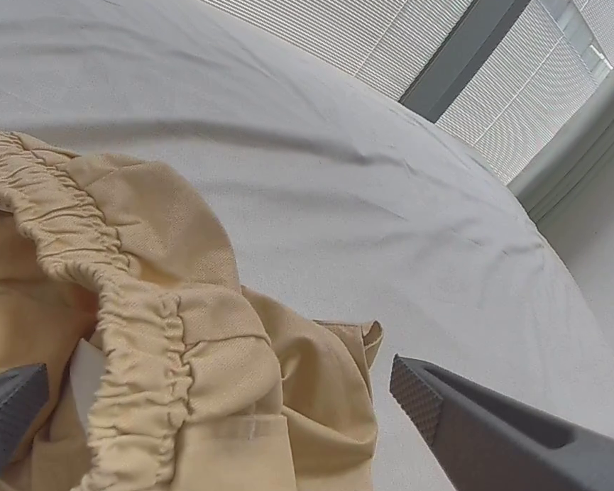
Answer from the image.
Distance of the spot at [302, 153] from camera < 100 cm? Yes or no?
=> Yes
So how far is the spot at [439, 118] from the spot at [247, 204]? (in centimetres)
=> Roughly 123 cm
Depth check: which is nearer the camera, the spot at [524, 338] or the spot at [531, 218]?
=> The spot at [524, 338]
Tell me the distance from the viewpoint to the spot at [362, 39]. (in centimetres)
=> Roughly 114 cm
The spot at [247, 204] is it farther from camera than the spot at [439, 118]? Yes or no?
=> No
